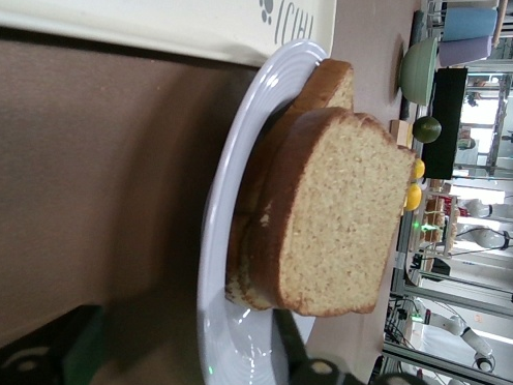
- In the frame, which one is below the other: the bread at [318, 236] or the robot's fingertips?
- The robot's fingertips appear below the bread at [318, 236] in the frame.
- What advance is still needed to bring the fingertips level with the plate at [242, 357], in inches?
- Roughly 2.0 in.
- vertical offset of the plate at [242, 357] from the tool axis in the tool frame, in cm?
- It's 3.6 cm down in the gripper's frame.
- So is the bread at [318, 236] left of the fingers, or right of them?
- Right.
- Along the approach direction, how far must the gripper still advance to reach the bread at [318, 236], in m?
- About 0.034 m, forward only.
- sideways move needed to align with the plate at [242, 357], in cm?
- 2.7 cm right.
